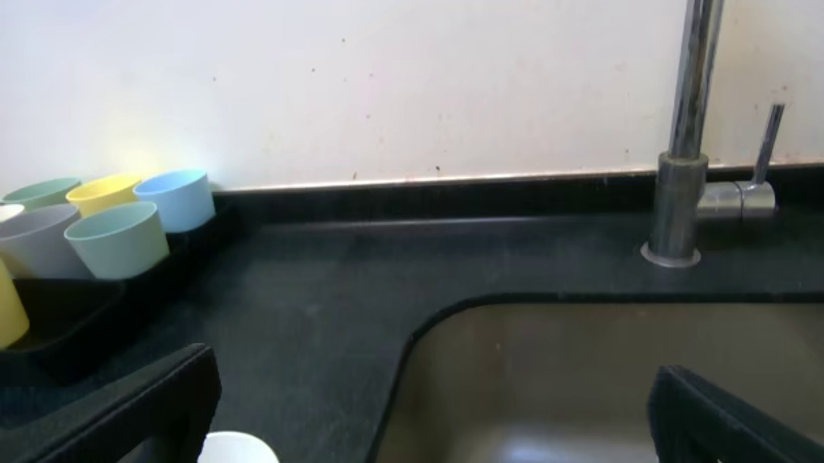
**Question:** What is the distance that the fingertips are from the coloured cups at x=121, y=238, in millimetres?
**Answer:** ~405 millimetres.

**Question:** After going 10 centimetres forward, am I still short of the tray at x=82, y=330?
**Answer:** Yes.

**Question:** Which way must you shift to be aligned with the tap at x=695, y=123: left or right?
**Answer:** Right.

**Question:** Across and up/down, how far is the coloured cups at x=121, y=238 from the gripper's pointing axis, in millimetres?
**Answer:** 282 millimetres to the left; 123 millimetres down.

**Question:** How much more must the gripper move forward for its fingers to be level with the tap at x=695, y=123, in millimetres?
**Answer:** ~281 millimetres.

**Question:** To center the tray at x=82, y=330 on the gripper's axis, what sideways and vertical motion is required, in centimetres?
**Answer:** 28.0 centimetres to the left; 16.3 centimetres down.

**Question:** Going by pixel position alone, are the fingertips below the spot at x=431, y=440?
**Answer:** No.

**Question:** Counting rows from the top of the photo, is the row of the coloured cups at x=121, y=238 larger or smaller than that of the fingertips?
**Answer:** Smaller.

